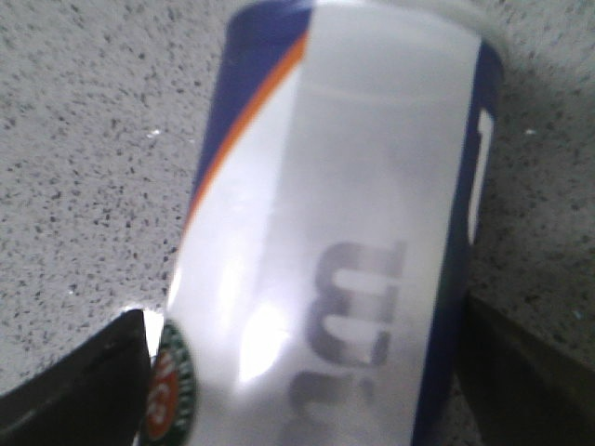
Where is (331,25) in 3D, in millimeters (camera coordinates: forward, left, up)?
(94, -8, 38)

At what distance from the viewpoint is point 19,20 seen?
19.1cm

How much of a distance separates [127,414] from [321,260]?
56 mm

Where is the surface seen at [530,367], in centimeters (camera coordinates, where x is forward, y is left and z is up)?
(8.3, -4.2, -2.8)

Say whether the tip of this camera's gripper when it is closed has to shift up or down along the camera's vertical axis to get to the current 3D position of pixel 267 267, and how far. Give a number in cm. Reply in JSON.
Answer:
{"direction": "up", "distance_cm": 2.1}

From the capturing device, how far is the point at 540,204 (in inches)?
5.98

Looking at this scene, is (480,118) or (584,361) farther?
(584,361)

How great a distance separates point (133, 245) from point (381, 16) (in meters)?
0.12

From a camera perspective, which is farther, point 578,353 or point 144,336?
point 578,353

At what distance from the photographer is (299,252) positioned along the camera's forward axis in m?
0.09

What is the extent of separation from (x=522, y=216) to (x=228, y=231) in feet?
0.35

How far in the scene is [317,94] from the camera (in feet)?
0.30

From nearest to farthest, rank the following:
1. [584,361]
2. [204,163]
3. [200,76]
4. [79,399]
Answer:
[79,399] → [204,163] → [584,361] → [200,76]

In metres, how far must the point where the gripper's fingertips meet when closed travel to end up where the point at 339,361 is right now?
0.03

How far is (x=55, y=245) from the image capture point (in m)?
0.18

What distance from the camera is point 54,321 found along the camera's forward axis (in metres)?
0.17

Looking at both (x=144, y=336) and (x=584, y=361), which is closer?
(x=144, y=336)

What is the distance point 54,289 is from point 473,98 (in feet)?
0.52

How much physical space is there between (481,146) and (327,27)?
4.2cm

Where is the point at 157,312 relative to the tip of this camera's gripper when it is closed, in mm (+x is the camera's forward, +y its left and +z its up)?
(51, 53, -5)

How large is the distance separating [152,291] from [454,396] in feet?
0.36

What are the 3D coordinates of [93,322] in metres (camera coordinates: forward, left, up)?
(0.171, 0.074, -0.041)

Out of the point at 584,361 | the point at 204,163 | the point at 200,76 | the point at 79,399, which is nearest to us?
the point at 79,399

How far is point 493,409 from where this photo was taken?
0.10 meters

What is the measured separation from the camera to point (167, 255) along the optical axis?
16.9cm

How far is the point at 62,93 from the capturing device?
7.23 inches

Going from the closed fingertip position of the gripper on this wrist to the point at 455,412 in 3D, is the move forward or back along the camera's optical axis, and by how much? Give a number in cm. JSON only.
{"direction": "forward", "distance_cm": 3.2}
